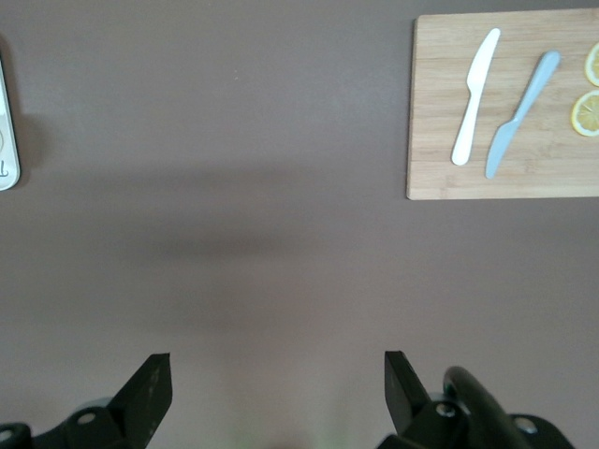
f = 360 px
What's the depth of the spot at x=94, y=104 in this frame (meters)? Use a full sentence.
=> Looking through the camera, the spot at x=94, y=104 is about 0.504 m away.
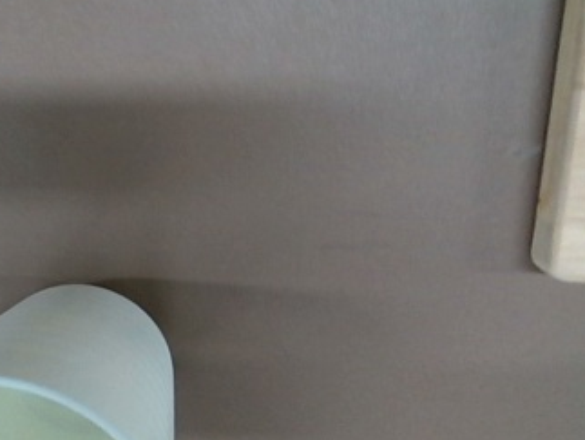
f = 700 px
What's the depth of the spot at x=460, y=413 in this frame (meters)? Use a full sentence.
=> Looking through the camera, the spot at x=460, y=413 is about 0.235 m away.
